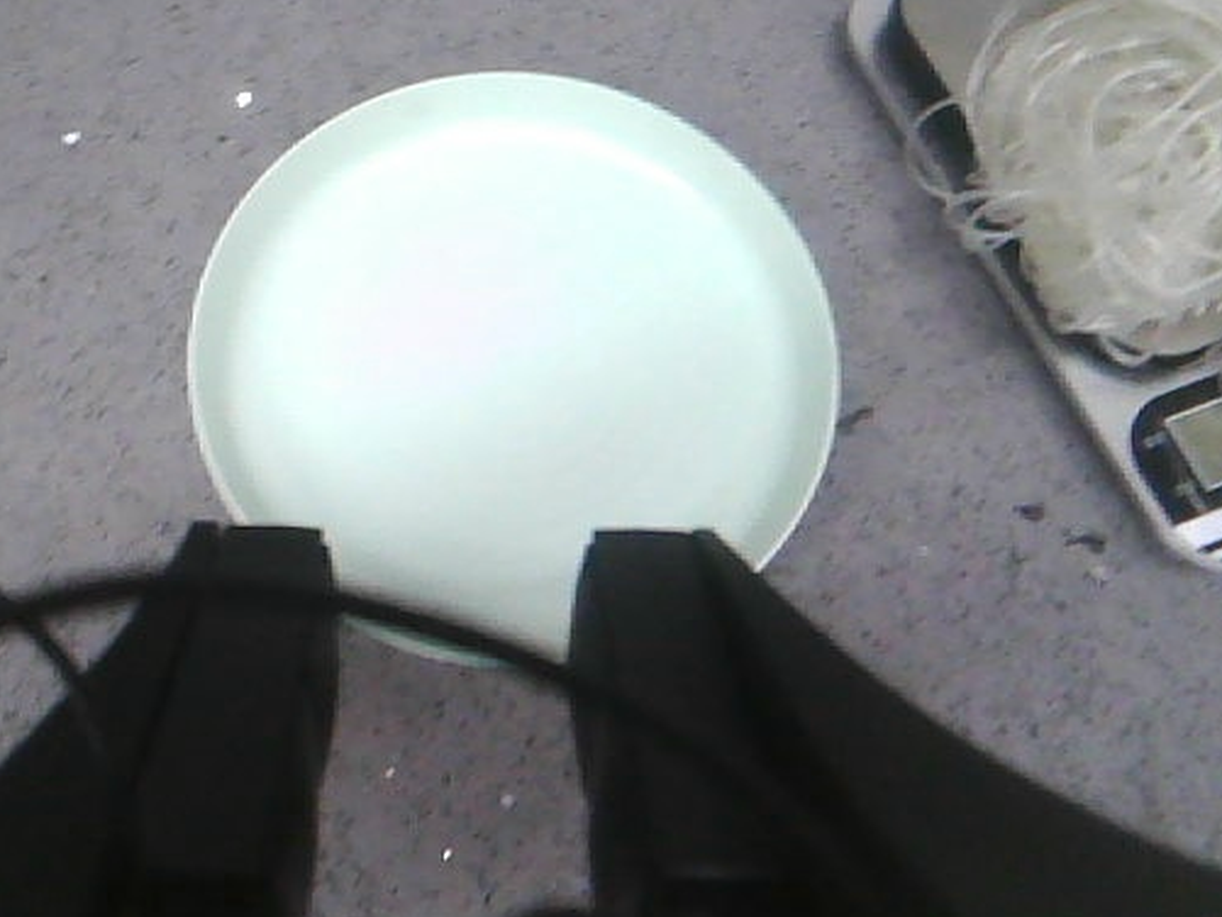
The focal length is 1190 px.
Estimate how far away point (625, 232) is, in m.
0.372
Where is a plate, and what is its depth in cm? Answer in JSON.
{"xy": [510, 318], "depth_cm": 36.2}
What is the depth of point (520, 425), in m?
0.349
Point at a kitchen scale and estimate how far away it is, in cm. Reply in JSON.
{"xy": [1159, 420], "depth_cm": 32.8}
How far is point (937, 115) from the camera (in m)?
0.359
